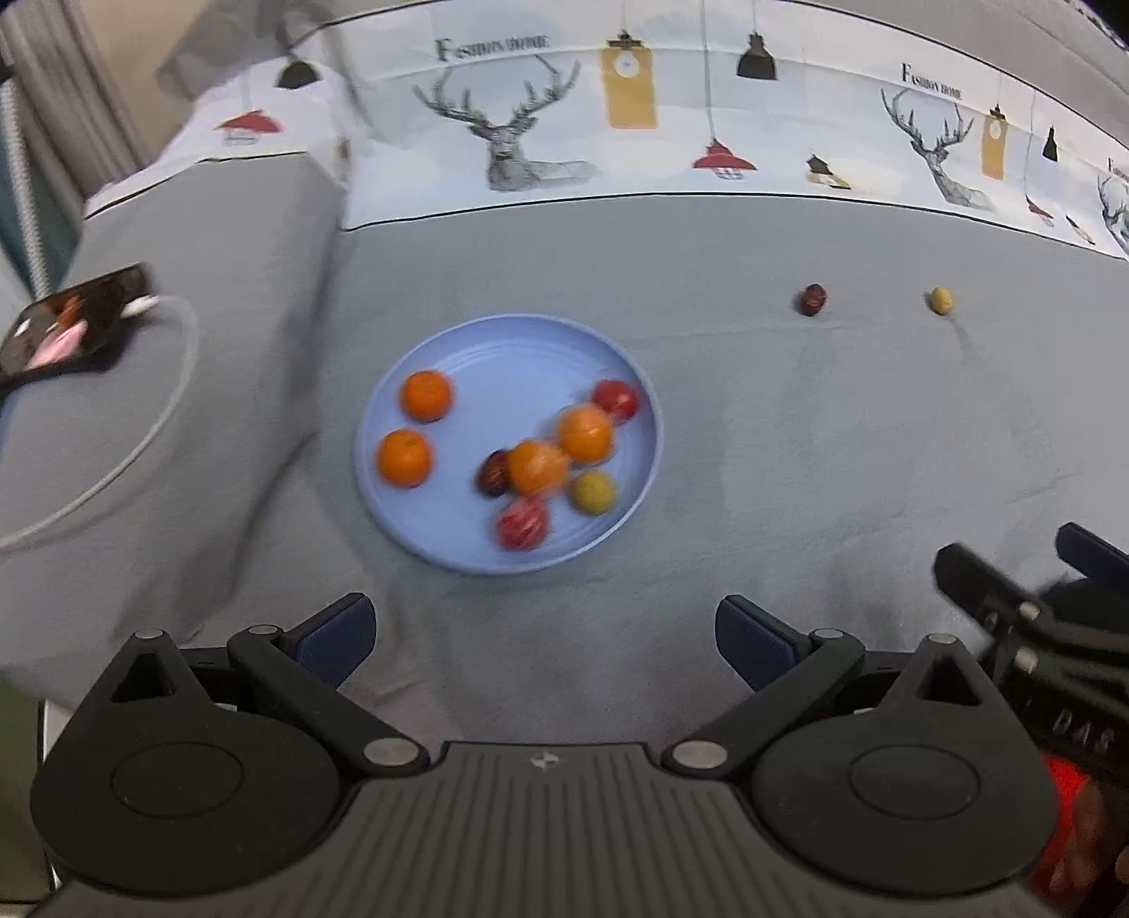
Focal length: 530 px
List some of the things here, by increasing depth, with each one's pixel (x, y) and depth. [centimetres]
1. red round fruit: [524, 524]; 29.6 cm
2. orange fruit: [535, 467]; 30.4 cm
3. yellow-green round fruit: [594, 492]; 31.1 cm
4. orange fruit: [585, 432]; 31.6 cm
5. brown date fruit: [492, 477]; 31.8 cm
6. orange fruit: [403, 458]; 31.8 cm
7. red round fruit: [618, 399]; 33.6 cm
8. orange fruit: [426, 396]; 34.4 cm
9. blue plate: [511, 375]; 37.0 cm
10. yellow-green round fruit: [941, 300]; 39.0 cm
11. brown date fruit: [813, 299]; 39.1 cm

